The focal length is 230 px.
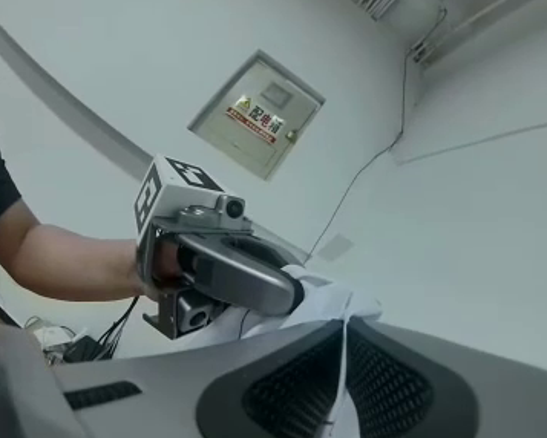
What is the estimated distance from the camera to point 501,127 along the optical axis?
492mm

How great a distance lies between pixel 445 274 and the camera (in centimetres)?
49.8

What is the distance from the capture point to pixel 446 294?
0.465 m

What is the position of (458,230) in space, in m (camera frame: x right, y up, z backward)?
(0.521, -0.039, -0.519)

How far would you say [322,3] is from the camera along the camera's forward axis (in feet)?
3.723

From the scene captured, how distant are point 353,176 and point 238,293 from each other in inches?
46.08

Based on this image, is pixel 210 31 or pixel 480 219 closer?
pixel 480 219

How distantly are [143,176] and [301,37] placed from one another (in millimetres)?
1150

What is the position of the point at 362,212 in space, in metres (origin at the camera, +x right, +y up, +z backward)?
(0.442, 0.034, -1.105)

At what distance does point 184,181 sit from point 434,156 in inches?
38.33

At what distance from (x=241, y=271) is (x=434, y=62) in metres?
1.806

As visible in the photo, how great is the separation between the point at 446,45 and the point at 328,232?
4.708ft

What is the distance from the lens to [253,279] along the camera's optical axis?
144 millimetres

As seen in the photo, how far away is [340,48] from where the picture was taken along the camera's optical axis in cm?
116.2

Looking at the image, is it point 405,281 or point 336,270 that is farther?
point 336,270

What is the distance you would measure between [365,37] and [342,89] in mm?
471

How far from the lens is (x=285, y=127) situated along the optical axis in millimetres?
1184

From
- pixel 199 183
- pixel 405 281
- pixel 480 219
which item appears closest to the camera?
pixel 199 183

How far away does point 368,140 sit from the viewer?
1.198 m

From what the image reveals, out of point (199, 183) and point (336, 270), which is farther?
point (336, 270)

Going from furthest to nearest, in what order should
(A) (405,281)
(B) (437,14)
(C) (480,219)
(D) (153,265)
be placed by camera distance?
(B) (437,14) → (A) (405,281) → (C) (480,219) → (D) (153,265)

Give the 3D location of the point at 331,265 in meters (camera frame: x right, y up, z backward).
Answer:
(0.289, -0.243, -1.152)

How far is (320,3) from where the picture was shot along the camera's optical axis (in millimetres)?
1134
